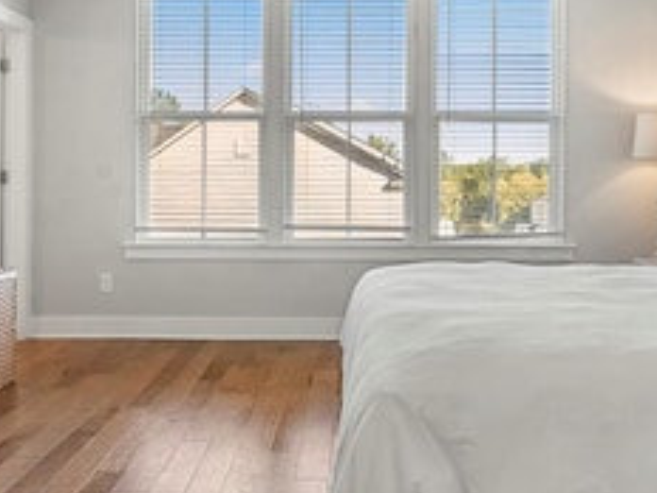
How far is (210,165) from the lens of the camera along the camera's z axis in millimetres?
5940

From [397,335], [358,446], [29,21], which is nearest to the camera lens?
[358,446]

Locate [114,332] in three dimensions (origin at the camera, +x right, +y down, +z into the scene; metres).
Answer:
(-1.34, 0.54, 5.98)

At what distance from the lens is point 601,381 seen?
1.99 metres

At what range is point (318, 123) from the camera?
5886mm

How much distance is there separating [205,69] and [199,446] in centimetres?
296

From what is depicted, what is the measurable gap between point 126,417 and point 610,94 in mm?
3535

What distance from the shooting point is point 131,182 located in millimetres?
5933

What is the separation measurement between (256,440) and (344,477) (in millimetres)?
1823

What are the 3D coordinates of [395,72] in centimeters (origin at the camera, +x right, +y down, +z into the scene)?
(42, -109, 584)

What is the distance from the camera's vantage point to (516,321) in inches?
94.0

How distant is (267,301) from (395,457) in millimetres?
4054

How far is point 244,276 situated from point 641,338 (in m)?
3.95

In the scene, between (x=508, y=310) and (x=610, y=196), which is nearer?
(x=508, y=310)

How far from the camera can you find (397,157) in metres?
5.89

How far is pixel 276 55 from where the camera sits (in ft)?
19.2

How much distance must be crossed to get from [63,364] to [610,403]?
12.6ft

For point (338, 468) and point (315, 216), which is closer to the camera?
point (338, 468)

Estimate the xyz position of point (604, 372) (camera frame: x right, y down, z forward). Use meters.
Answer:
(0.60, 0.27, 2.00)

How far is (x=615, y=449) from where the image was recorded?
6.39 ft

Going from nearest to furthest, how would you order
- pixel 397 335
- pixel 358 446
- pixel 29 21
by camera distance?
pixel 358 446, pixel 397 335, pixel 29 21

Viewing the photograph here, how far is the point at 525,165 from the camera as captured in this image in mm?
5863
